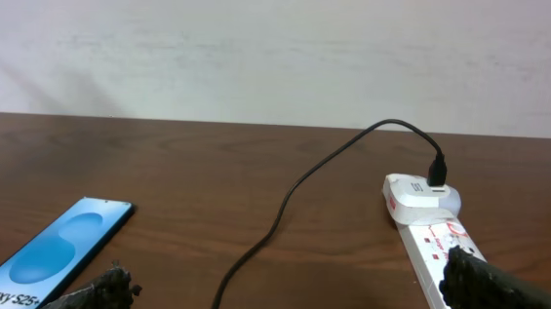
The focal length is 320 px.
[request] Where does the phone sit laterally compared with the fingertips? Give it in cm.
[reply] left: 21.8 centimetres
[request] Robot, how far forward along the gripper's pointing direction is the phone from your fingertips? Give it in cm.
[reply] 15.6 centimetres
